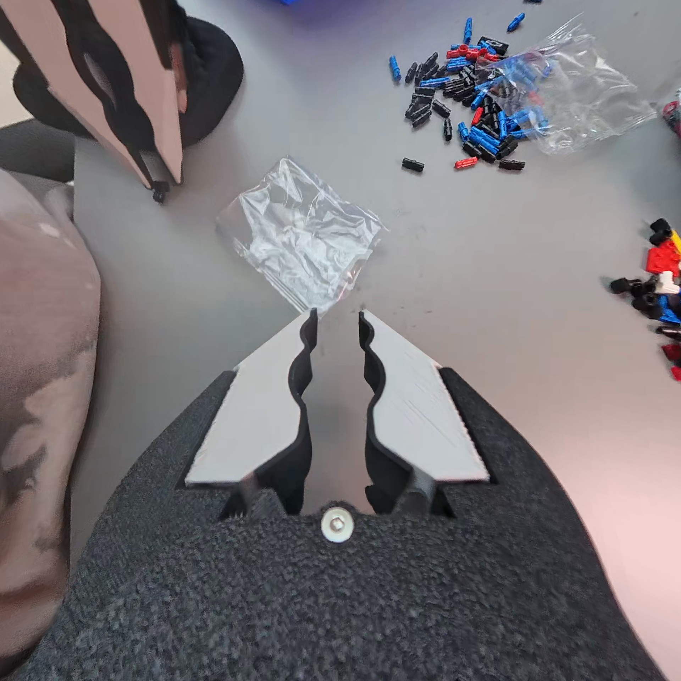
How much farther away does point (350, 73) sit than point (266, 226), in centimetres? Something like 3.4 centimetres.
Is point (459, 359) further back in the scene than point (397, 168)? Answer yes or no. No
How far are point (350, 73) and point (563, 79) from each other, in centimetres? Best guess: 16.5 centimetres.
